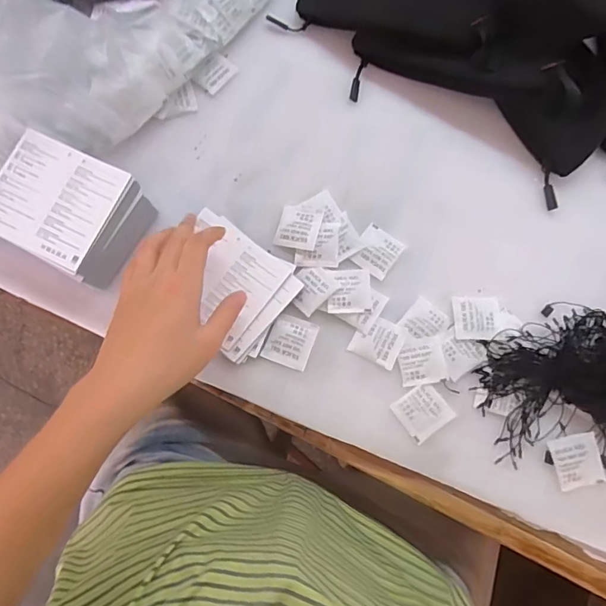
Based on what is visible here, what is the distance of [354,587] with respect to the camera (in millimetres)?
339

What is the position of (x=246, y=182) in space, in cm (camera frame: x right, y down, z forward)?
(-5.4, -11.5, 45.2)

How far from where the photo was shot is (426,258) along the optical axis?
43.3cm

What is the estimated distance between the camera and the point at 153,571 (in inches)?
12.66

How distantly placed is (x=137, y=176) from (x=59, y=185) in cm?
8.4

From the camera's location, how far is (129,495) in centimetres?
41.4

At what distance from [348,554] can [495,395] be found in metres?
0.176

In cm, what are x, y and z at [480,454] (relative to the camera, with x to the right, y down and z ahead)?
(14.8, 12.6, 39.4)

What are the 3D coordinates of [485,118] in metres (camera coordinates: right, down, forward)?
(0.177, -0.178, 0.458)

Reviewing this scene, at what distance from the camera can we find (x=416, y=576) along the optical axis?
15.74 inches

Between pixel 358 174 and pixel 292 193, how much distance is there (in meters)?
0.067

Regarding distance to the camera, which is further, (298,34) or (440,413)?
(298,34)

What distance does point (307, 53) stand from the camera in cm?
47.9

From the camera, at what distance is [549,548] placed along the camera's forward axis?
0.382 meters

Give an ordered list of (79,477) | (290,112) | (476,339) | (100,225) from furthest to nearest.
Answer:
(290,112)
(476,339)
(100,225)
(79,477)

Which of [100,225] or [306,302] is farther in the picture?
[306,302]

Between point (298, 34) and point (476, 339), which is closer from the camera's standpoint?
point (476, 339)

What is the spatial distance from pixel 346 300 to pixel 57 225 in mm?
243

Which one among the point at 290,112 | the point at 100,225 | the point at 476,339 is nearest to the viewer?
the point at 100,225

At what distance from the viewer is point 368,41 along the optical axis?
1.542ft

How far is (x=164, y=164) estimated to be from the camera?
451 mm

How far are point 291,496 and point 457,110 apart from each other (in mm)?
390

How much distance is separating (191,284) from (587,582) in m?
0.393
